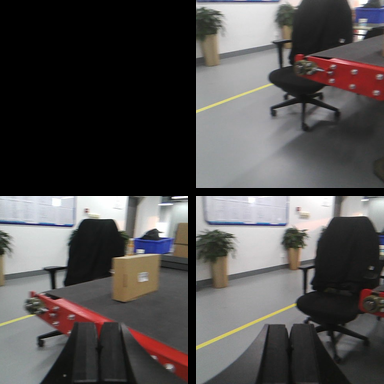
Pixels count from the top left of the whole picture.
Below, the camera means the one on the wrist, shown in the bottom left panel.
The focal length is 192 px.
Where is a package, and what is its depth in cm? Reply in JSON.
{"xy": [136, 277], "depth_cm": 68.1}
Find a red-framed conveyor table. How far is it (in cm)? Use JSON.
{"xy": [91, 315], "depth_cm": 55.1}
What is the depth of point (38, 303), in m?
0.66
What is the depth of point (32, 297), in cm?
67.8
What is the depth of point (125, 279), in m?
0.64
